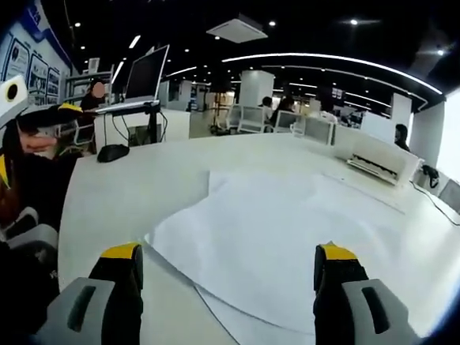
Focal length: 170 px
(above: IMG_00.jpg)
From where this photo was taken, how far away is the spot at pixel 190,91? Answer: approximately 4.497 m
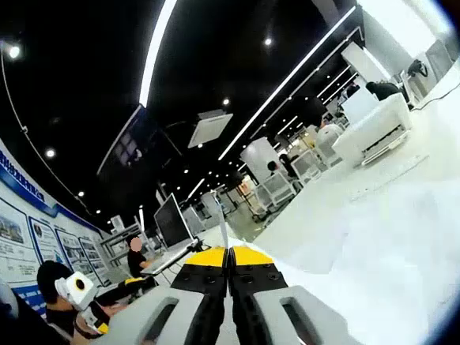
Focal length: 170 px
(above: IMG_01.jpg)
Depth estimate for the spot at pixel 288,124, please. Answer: approximately 5.143 m
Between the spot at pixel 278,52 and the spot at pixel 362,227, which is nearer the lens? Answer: the spot at pixel 362,227
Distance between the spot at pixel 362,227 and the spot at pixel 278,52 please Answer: approximately 3.644 m
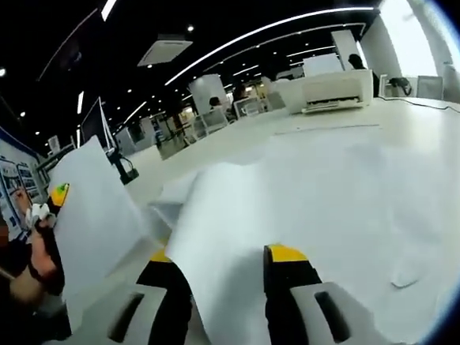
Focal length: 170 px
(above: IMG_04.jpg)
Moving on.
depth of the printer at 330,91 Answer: approximately 0.519 m
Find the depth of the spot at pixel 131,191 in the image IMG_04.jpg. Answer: approximately 0.407 m
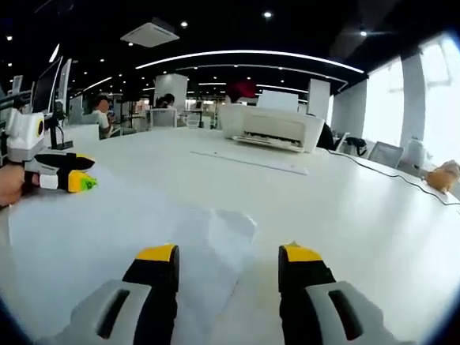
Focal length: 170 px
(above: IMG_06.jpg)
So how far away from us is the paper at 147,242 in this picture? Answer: approximately 0.119 m
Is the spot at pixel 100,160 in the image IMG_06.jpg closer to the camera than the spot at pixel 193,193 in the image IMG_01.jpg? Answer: yes
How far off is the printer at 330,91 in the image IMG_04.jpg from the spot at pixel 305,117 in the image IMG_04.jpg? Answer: approximately 0.181 m
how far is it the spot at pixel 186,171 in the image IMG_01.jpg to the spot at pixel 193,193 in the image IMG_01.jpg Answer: approximately 0.732 m
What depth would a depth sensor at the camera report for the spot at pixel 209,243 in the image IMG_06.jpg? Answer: approximately 0.131 m
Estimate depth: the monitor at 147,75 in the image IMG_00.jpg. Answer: approximately 0.551 m
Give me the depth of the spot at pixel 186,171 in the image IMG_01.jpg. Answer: approximately 5.347 m
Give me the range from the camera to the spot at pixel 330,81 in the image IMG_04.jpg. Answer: approximately 0.486 m
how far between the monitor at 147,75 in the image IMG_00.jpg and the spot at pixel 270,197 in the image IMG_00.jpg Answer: approximately 0.674 m
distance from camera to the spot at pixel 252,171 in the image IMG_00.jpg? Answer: approximately 0.372 m
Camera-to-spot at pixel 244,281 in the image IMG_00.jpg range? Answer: approximately 0.127 m
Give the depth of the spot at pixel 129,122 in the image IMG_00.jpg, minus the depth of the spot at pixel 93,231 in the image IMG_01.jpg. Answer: -1.659 m
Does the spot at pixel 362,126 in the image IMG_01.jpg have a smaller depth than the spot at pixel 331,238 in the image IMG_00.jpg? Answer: no
